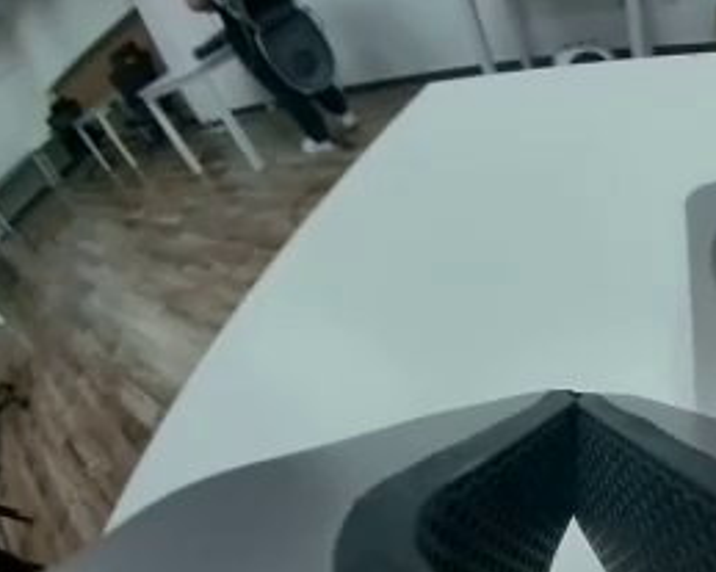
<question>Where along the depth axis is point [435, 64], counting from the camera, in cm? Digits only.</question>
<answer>252.1</answer>
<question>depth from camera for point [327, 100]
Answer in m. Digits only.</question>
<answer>2.536</answer>
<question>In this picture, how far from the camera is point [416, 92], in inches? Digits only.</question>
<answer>104.1</answer>
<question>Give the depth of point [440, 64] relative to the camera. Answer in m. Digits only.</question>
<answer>2.493</answer>
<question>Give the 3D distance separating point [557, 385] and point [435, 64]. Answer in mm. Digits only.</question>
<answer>2774</answer>
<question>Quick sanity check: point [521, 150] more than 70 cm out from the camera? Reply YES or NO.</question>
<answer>NO</answer>
